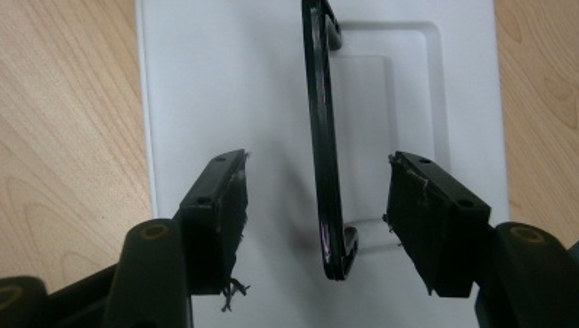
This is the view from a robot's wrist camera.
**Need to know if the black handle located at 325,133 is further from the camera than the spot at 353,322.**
no

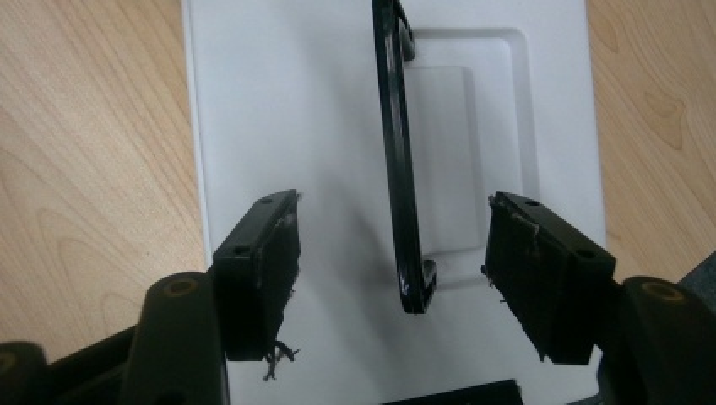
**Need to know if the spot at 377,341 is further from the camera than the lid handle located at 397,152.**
yes

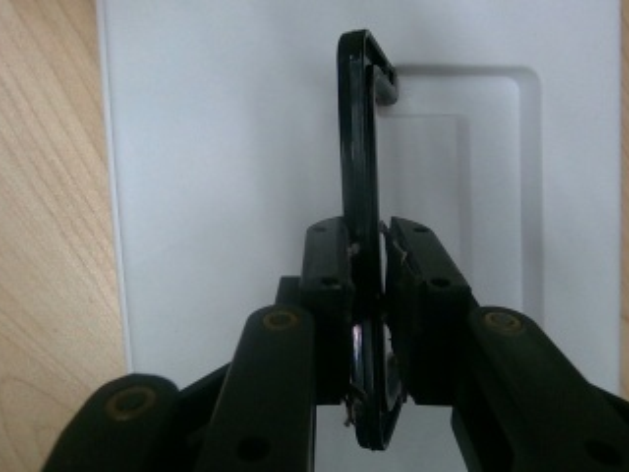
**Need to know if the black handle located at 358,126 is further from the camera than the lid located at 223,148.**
no

